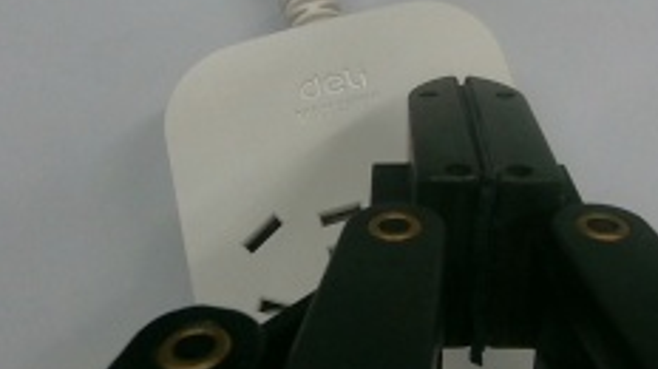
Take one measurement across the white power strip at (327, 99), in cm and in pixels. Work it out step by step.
Physical size ≈ 6.5 cm
Opposite edges: (185, 248), (423, 0)
Size in pixels = √((423 − 185)² + (248 − 0)²) = 344 px
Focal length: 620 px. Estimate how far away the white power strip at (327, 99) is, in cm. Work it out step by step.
Depth = focal length × physical size ÷ size in pixels = 620 × 6.5 ÷ 344 = 11.7 cm
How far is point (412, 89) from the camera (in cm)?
11.7
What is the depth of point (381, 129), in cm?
11.4
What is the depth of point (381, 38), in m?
0.120
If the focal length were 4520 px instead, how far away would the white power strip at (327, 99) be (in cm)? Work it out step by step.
Depth = focal length × physical size ÷ size in pixels = 4520 × 6.5 ÷ 344 = 85.4 cm
